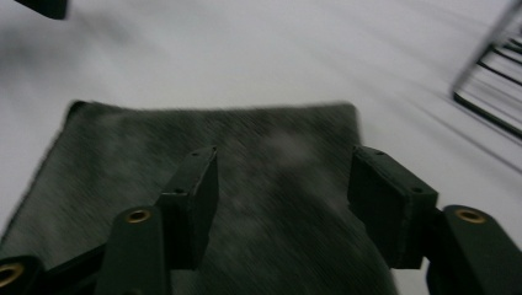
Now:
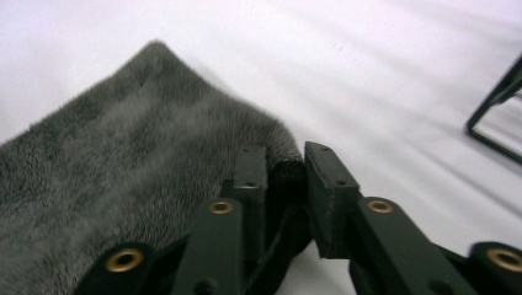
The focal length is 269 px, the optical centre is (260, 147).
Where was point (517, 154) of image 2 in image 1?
[485, 112]
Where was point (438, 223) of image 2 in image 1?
[429, 152]
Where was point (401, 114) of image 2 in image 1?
[406, 83]
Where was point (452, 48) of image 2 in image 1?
[446, 39]
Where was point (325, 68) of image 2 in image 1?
[349, 47]
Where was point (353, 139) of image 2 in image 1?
[371, 98]
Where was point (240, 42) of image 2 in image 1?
[280, 24]
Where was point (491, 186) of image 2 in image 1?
[466, 131]
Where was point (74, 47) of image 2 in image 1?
[137, 19]
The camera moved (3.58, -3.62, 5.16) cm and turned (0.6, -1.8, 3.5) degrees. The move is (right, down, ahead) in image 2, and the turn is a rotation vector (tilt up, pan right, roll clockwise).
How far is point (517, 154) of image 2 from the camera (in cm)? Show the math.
Same point in image 1: (485, 112)
Lens distortion: small
With the camera's turn undone = (485, 112) rotated by (-0.6, 1.8, -3.5) degrees = (497, 100)
Shift in y = 100 - 154 = -54 px
Pixels from centre = 100 - 147 = -47 px
Depth = (focal length · move down - pixels from centre · move ahead) / shift = (269 · (-3.62) - (-47) · 5.16) / (-54) = (-973.78 - (-242.52)) / (-54) = -731.26 / (-54) = 13.5 cm
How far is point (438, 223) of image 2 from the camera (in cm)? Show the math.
Same point in image 1: (429, 152)
Lens distortion: small
With the camera's turn undone = (429, 152) rotated by (-0.6, 1.8, -3.5) degrees = (441, 144)
Shift in y = 144 - 223 = -79 px
Pixels from centre = 144 - 147 = -3 px
Depth = (focal length · move down - pixels from centre · move ahead) / shift = (269 · (-3.62) - (-3) · 5.16) / (-79) = (-973.78 - (-15.48)) / (-79) = -958.3 / (-79) = 12.1 cm
